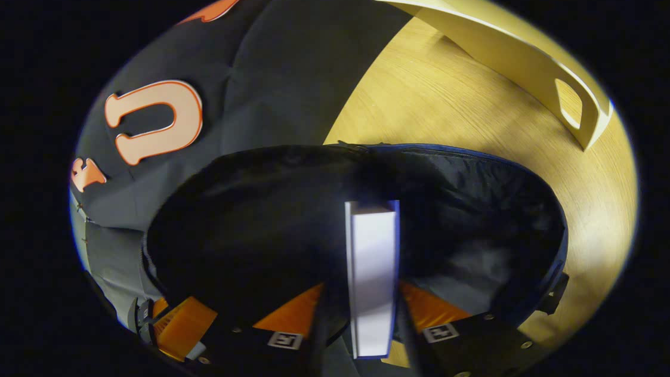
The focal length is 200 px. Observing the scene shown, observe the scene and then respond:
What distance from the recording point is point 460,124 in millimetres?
235

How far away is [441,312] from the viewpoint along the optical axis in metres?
0.07

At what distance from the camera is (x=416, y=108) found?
30.1 cm

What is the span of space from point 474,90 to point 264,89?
0.42 m

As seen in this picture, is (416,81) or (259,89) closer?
(416,81)

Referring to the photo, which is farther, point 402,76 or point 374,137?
point 374,137

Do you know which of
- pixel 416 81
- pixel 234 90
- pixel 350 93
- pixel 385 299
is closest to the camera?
pixel 385 299

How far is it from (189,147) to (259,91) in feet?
0.89

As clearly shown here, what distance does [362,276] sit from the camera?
113mm

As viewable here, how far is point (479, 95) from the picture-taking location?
194mm

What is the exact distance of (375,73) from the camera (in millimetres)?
368

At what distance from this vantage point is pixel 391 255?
0.11 m

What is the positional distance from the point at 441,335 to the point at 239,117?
60.8 cm

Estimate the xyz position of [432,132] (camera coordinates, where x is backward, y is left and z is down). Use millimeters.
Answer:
(-282, -156, -109)

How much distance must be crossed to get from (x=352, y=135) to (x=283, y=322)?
460 mm

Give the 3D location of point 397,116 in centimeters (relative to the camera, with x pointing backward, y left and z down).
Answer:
(-34.0, -11.4, -15.9)

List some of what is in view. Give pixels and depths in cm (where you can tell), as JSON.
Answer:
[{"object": "handle cutout", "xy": [569, 101]}, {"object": "book", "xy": [372, 274], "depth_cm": 11.2}]

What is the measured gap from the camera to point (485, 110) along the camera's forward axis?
19.5cm
